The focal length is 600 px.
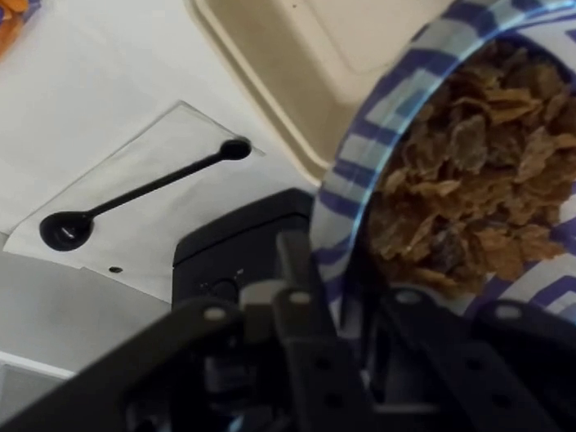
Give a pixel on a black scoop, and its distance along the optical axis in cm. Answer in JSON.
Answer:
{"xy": [151, 185], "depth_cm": 43.6}

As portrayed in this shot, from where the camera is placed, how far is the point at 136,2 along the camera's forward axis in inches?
12.03

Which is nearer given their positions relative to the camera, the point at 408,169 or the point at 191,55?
the point at 408,169

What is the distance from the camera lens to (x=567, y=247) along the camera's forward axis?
20.3 cm

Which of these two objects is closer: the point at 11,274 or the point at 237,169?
the point at 237,169

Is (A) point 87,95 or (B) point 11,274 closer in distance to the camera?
(A) point 87,95

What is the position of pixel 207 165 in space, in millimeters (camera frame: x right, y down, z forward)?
(-58, -36, 421)

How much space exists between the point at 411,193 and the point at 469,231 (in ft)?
0.086

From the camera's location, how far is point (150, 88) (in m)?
0.357

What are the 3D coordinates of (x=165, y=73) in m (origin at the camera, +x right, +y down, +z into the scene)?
(-0.073, -0.084, 0.348)

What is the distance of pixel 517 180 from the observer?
0.624ft

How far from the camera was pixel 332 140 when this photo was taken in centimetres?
34.4

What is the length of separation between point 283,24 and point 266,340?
9.22 inches

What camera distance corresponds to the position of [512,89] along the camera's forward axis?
178 millimetres

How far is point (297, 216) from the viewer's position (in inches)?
17.55

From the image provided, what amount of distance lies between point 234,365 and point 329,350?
0.025 m

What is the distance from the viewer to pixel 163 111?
374 millimetres

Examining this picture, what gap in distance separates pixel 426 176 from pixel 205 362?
0.098 meters
